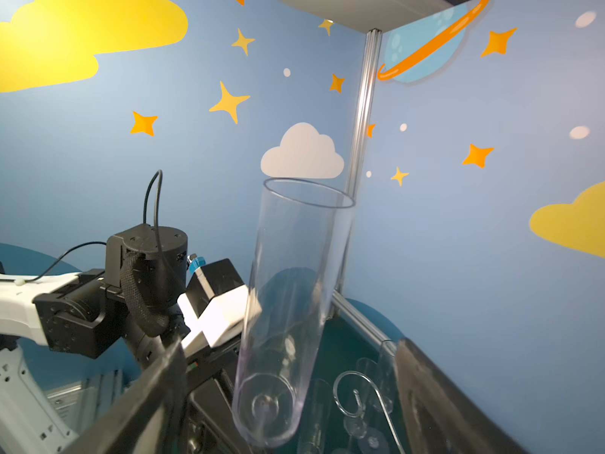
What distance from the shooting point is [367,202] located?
891 millimetres

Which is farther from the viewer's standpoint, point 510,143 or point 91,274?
point 510,143

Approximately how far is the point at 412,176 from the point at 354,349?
1.817 ft

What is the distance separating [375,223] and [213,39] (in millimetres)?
683

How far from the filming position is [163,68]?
1.745 feet

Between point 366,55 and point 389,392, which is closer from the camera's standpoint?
point 389,392

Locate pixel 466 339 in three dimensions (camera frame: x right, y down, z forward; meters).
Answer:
(0.394, 0.252, 0.669)

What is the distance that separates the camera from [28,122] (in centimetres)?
44.3

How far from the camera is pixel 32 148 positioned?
45.9 cm

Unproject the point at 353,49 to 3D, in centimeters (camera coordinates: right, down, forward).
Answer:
(15.9, -52.4, 77.6)

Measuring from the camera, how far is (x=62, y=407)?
1.949 feet

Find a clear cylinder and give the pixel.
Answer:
(293, 307)

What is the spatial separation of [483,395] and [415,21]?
896 millimetres

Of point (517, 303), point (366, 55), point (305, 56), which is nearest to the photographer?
point (517, 303)

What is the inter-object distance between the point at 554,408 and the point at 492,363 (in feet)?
0.338

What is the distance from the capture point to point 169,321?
0.241 m

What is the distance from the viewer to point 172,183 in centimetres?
61.7

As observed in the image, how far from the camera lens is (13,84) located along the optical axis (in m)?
0.417
